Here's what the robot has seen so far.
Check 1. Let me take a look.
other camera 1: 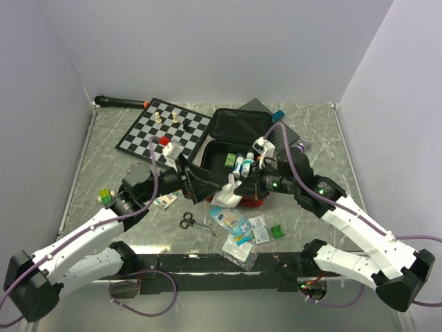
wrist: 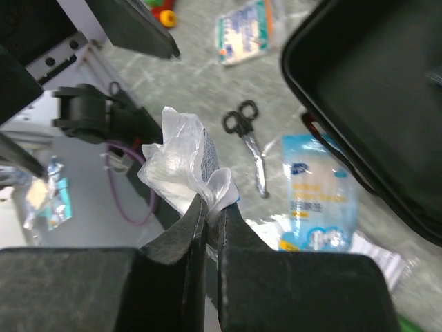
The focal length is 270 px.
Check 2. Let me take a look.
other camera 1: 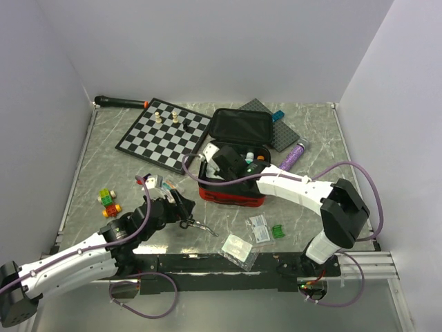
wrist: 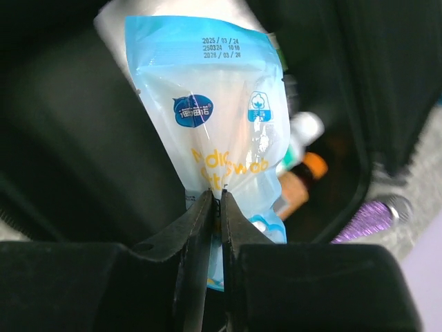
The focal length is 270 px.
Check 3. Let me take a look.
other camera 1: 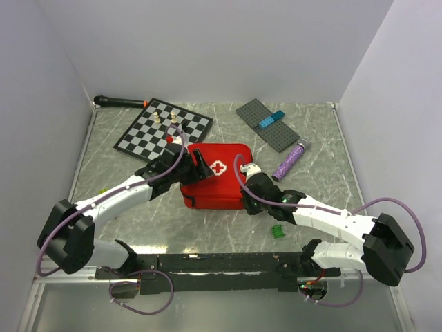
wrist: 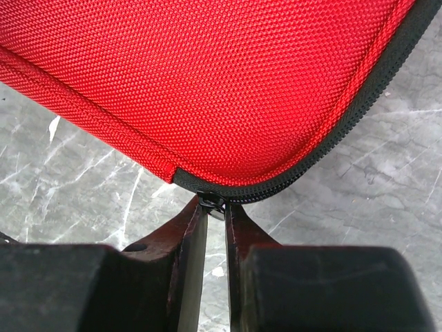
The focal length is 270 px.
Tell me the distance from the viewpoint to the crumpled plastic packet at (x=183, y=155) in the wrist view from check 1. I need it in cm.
About 14.4 cm.

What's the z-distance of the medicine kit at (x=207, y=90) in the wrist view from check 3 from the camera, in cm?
It's about 10.8 cm away.

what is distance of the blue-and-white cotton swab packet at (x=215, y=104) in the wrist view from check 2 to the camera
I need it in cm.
That's 13.1 cm.

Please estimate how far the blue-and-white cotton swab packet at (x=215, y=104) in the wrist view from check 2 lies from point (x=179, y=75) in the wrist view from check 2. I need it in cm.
Roughly 2.1 cm in a straight line.

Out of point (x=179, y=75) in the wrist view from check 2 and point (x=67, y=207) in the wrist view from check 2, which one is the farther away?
Point (x=67, y=207) in the wrist view from check 2, I'd say.

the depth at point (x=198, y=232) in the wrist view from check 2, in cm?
The depth is 9.0 cm.

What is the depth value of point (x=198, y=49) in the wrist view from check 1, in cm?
47.6 cm.

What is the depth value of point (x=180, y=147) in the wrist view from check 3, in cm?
Point (x=180, y=147) in the wrist view from check 3 sits about 11.6 cm away.

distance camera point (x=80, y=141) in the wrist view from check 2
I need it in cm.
About 19.9 cm from the camera.

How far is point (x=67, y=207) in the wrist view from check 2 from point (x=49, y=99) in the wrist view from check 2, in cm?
My estimate is 7.4 cm.

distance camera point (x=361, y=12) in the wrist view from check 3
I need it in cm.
Estimated at 10.0 cm.

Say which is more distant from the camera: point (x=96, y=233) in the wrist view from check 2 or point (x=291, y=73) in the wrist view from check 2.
Point (x=291, y=73) in the wrist view from check 2 is more distant.

